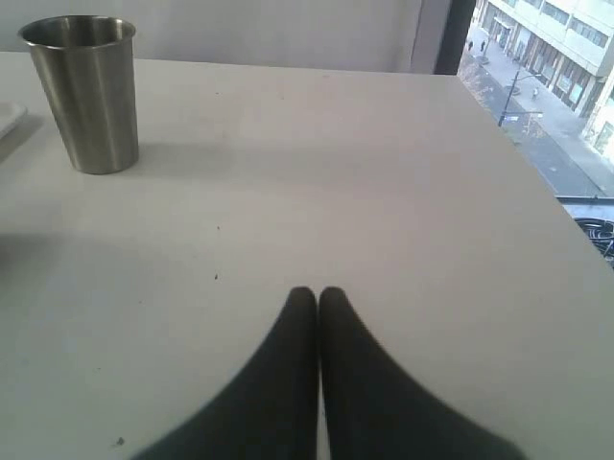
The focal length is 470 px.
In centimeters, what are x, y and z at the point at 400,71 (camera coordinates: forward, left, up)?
(80.1, -15.9, 22.6)

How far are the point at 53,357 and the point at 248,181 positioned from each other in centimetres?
22.3

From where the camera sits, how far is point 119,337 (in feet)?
0.938

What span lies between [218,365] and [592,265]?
0.303 meters

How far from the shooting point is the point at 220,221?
1.273 feet

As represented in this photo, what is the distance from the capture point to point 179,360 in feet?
0.907

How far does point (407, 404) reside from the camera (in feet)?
0.225

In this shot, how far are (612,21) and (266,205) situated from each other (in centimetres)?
174.5

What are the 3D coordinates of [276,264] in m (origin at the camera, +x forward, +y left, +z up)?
(0.352, 0.022, -0.044)

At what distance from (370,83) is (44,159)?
44.1cm

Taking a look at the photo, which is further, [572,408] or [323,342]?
[572,408]

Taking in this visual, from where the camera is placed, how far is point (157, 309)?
30.7 centimetres

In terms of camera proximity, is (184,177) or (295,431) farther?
(184,177)

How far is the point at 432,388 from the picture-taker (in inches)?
10.86

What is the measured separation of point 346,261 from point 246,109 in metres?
0.287

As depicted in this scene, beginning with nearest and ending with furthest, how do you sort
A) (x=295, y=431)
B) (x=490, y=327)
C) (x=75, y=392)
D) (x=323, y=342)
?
(x=295, y=431) → (x=323, y=342) → (x=75, y=392) → (x=490, y=327)

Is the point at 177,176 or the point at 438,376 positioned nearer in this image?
the point at 438,376

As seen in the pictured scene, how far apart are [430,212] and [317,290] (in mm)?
150

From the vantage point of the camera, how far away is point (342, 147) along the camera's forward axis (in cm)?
51.8

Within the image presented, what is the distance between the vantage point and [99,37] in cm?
41.3

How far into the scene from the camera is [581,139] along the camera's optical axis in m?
1.837

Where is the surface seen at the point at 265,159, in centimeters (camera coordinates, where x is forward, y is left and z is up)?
(48.1, 4.2, 4.7)

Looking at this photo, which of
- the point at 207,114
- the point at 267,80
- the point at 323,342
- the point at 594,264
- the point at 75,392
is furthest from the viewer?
the point at 267,80
